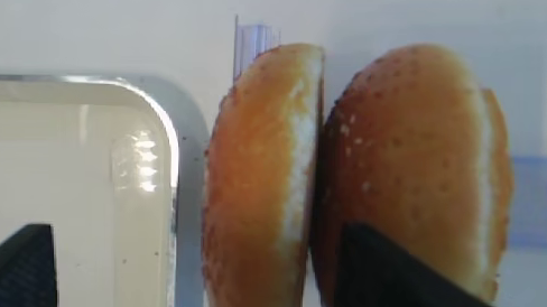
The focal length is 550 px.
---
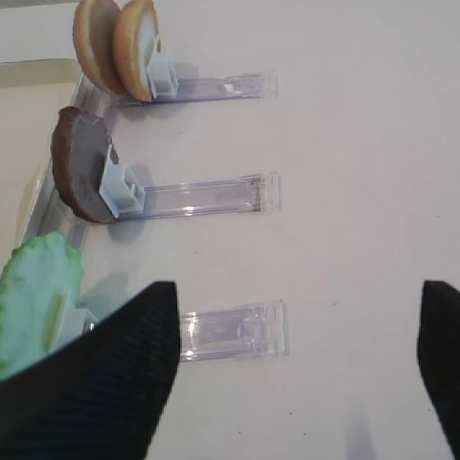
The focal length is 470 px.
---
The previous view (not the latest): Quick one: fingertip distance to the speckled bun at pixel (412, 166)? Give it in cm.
about 5.3 centimeters

